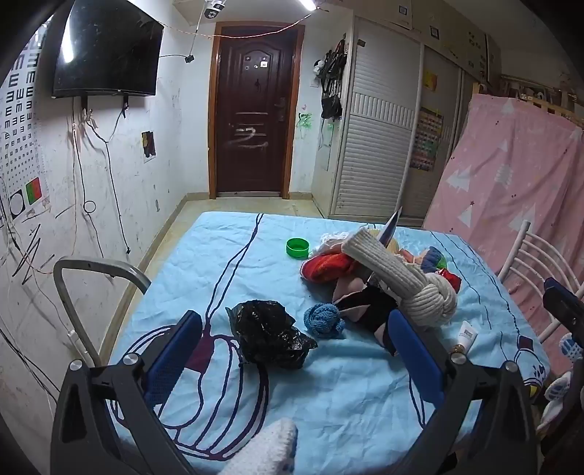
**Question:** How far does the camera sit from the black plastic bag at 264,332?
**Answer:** 0.156 meters.

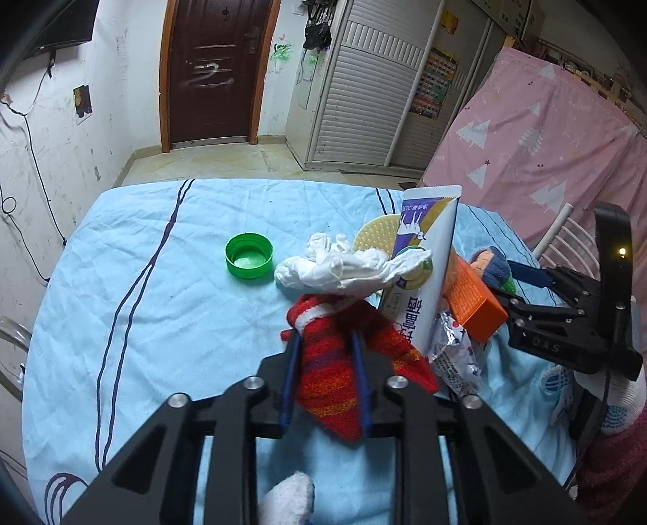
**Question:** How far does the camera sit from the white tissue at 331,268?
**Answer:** 0.103 meters.

